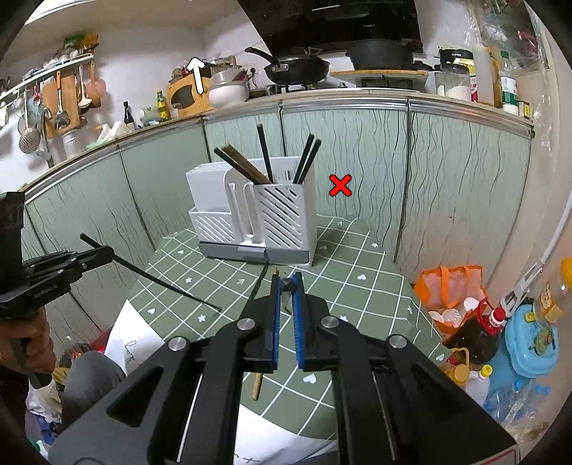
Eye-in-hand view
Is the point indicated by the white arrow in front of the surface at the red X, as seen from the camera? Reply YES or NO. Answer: NO
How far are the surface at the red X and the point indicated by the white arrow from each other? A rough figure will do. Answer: That's roughly 48 in.
